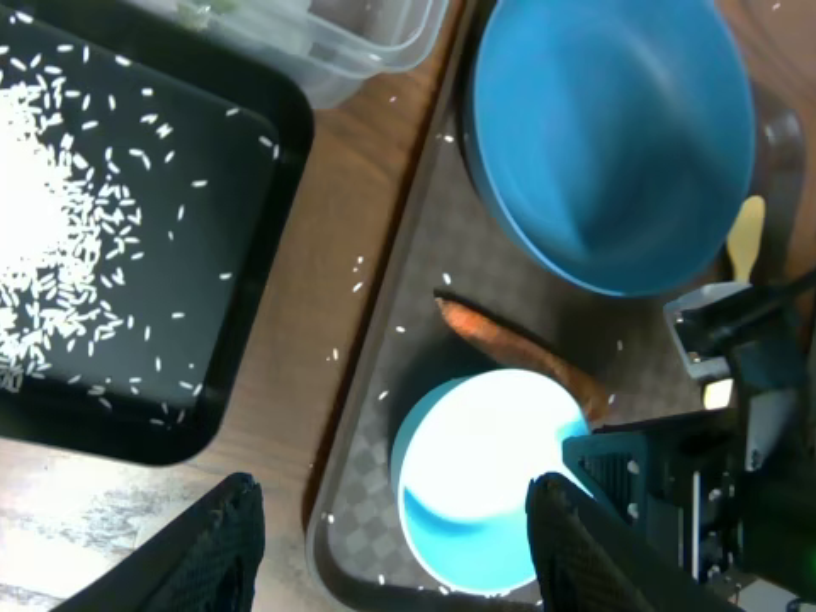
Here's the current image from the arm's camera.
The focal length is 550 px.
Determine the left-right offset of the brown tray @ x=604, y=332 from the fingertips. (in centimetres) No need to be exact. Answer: About 14 centimetres to the right.
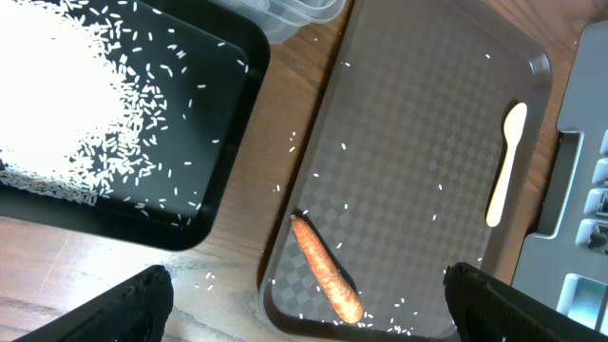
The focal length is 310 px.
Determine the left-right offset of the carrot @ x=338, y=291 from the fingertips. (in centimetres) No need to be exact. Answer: About 3 centimetres to the right.
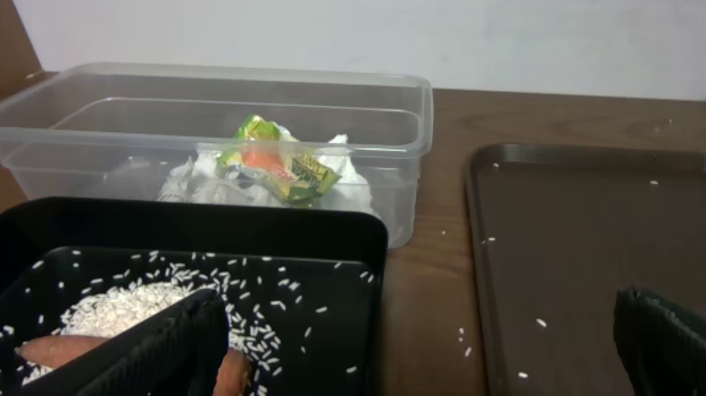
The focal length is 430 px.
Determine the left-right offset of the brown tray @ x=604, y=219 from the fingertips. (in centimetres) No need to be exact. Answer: About 16 centimetres to the right.
